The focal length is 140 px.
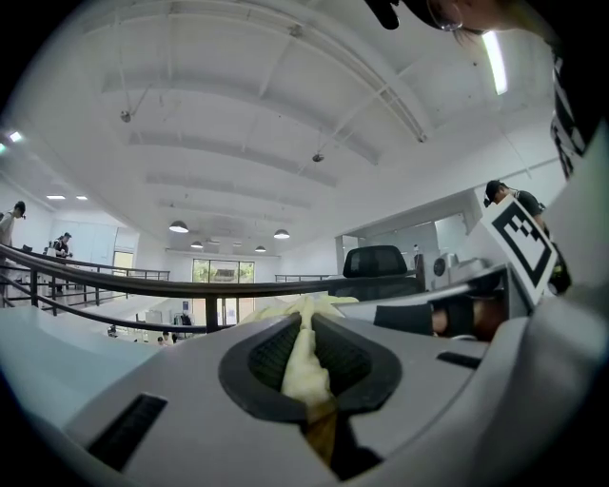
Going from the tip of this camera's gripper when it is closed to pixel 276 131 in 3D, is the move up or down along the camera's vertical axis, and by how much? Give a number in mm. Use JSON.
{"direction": "up", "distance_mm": 2266}

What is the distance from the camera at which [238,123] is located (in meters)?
2.150

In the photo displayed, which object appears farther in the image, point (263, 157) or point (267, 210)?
point (267, 210)

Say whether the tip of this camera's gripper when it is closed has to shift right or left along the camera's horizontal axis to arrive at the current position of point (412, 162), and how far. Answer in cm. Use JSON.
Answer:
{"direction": "right", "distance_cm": 228.3}

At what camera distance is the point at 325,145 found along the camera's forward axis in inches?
108.69

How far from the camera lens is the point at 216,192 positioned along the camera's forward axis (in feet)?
13.254

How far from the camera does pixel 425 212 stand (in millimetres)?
3443

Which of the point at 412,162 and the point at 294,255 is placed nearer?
the point at 412,162

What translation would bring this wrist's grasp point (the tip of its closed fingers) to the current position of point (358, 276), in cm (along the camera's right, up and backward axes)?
(32.2, -15.6, -69.5)

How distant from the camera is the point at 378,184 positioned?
309.7cm

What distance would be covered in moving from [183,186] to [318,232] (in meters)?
4.651

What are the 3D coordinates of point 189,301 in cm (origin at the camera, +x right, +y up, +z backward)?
(-574.8, -306.9, -588.3)

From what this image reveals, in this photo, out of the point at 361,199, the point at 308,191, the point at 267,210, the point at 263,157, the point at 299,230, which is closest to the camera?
the point at 263,157

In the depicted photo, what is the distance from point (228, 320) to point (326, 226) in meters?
7.038

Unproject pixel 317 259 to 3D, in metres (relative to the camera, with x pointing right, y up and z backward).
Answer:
(0.541, -0.669, -5.219)

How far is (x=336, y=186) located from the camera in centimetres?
427.9

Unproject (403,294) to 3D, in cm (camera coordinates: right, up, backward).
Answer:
(54.3, -28.7, -64.9)

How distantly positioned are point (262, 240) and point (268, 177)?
11.603 ft

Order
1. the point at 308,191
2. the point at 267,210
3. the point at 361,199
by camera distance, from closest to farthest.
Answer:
the point at 361,199, the point at 308,191, the point at 267,210

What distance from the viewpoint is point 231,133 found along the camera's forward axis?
236.1 cm

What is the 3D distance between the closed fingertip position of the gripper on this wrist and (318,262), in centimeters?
515.7

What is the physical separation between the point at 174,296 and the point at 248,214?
5198 millimetres

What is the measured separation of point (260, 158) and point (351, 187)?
8.381 ft

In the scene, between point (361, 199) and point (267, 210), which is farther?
point (267, 210)

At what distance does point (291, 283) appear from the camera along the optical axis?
85.5 cm

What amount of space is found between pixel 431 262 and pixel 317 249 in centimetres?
380.2

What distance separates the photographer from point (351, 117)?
1972mm
